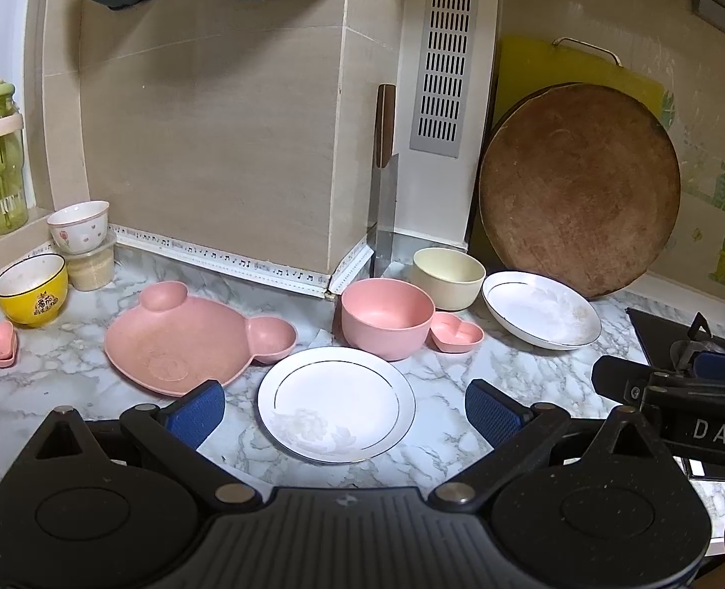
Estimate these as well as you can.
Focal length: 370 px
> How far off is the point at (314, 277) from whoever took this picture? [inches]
About 18.1 in.
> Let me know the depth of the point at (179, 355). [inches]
Close to 15.8 in.
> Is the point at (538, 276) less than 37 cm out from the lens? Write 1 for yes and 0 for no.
0
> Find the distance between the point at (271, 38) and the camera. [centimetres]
I'd estimate 32.7 cm.
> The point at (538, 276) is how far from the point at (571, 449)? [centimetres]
roughly 58.3 cm
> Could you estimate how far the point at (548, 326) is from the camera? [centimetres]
Looks like 53.9 cm.
